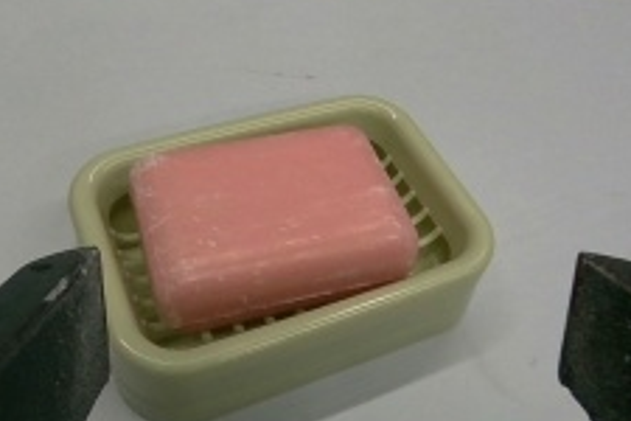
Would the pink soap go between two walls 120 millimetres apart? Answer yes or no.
yes
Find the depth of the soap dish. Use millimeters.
Approximately 160 millimetres.
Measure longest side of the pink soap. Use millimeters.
Probably 75 millimetres.
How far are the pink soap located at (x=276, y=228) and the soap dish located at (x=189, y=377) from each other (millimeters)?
~46 millimetres
